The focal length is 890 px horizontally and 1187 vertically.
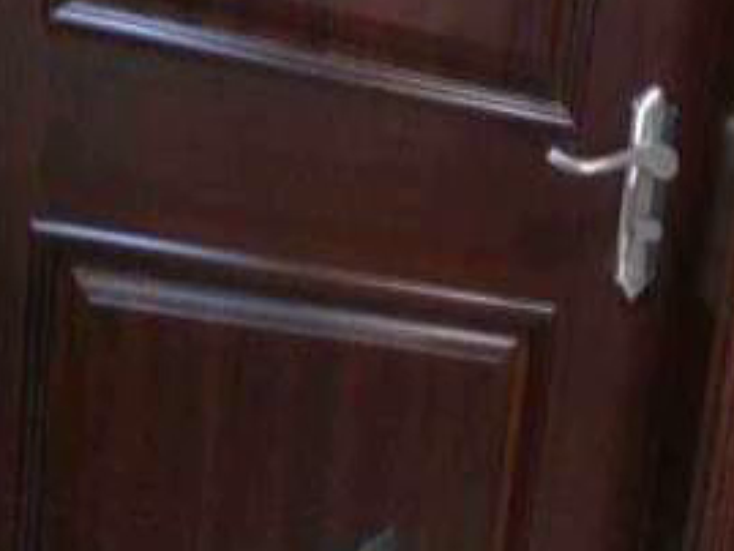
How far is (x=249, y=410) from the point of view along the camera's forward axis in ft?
2.68

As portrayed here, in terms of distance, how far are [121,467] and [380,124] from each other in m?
0.31

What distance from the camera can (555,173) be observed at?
2.582ft

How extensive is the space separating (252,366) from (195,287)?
69mm

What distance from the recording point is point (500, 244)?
0.79m

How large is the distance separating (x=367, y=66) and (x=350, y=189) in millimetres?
80

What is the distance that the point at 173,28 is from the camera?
77.6 centimetres

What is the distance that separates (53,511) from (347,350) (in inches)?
10.45

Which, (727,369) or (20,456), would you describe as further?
(20,456)

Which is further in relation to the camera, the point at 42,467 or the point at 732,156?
the point at 42,467

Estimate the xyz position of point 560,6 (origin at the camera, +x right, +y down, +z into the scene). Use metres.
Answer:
(0.172, -0.179, 0.771)

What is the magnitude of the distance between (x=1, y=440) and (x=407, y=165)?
377mm

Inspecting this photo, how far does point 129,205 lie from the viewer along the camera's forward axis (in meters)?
0.80

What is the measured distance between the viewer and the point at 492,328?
80.5 centimetres

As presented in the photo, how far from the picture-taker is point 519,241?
0.79 metres

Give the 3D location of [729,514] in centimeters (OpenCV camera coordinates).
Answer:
(30.6, 15.2, 71.0)

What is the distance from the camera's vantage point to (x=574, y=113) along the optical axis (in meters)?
0.78

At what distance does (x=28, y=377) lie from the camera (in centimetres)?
81.6

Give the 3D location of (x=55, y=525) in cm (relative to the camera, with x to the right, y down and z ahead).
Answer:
(-25.4, 15.9, 83.3)

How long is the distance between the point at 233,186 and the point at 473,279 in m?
0.21

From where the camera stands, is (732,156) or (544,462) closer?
(732,156)
